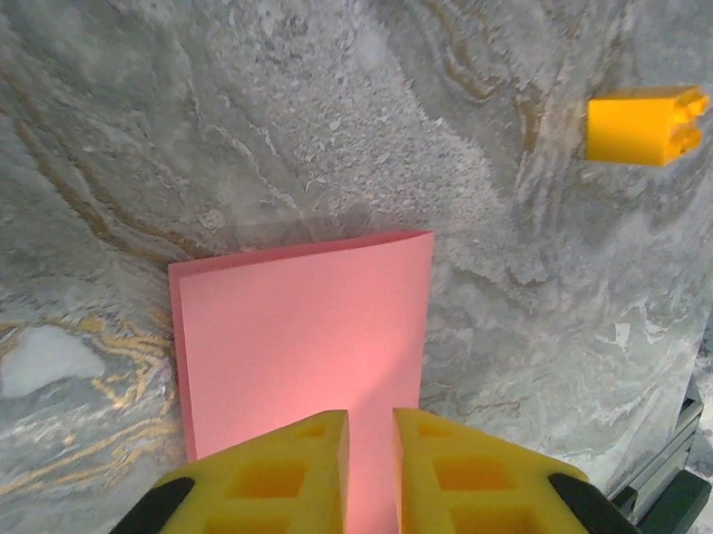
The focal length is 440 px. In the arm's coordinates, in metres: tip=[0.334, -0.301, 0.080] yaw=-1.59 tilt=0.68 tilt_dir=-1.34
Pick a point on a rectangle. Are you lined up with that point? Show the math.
Rectangle: at (302, 329)
Spot straight below the gripper: (259, 341)
Error right in the image ≈ 0.016 m
Error up in the image ≈ 0.000 m
Image right, in the arm's axes = (cos(yaw), sin(yaw)) = (cos(-1.59), sin(-1.59)) = (-0.019, -1.000)
Image up, in the arm's axes = (-sin(yaw), cos(yaw)) = (1.000, -0.019)
Move = error right · image right + error up · image up = 0.016 · (-0.019, -1.000) + 0.000 · (1.000, -0.019) = (0.000, -0.016) m
Goal = tip + move = (0.334, -0.301) + (0.000, -0.016) = (0.334, -0.317) m
Length of the move = √(0.000² + (-0.016)²) = 0.016 m
Lined up (within 0.02 m)? 0.016 < 0.02, so yes
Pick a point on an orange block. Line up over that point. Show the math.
Orange block: at (646, 126)
Spot straight below the gripper: (259, 341)
Error right in the image ≈ 0.190 m
Error up in the image ≈ 0.066 m
Image right, in the arm's axes = (cos(yaw), sin(yaw)) = (cos(-1.59), sin(-1.59)) = (-0.019, -1.000)
Image up, in the arm's axes = (-sin(yaw), cos(yaw)) = (1.000, -0.019)
Move = error right · image right + error up · image up = 0.190 · (-0.019, -1.000) + 0.066 · (1.000, -0.019) = (0.062, -0.191) m
Goal = tip + move = (0.334, -0.301) + (0.062, -0.191) = (0.396, -0.492) m
Length of the move = √(0.062² + (-0.191)²) = 0.201 m
Lined up before the move (within 0.02 m)? 0.201 ≥ 0.02, so no
